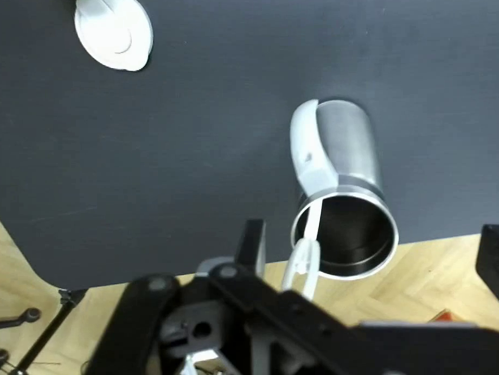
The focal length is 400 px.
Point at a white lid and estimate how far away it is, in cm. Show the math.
Location: (115, 31)
Edges: (76, 32), (152, 32)
Apparent span = 152 - 76 = 76 px
True span ≈ 8.8 cm
Depth = focal length × true span / apparent span = 400 × 8.8 / 76 = 46.3 cm
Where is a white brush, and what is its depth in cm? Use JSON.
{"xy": [302, 260], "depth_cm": 28.9}
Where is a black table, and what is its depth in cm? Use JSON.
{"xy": [193, 130], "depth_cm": 52.4}
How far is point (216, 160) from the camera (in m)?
0.543
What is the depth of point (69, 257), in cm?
64.2
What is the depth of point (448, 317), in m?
1.605
